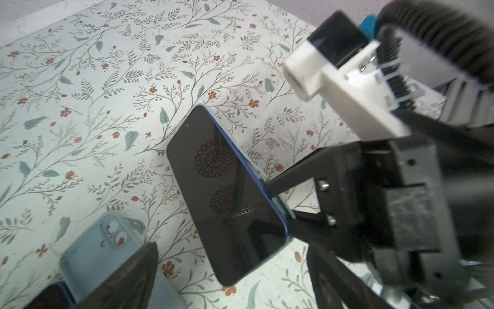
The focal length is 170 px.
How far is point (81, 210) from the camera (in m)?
0.227
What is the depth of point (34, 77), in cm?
31.5
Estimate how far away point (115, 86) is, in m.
0.312
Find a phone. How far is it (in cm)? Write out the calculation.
Location: (239, 218)
Endpoints: (191, 215), (254, 165)
Span in the image = sqrt((254 - 191)^2 + (215 - 165)^2) = 80 px
Actual span: about 7.4 cm
Distance = focal length * actual span / span in the image = 170 * 7.4 / 80 = 15.7 cm
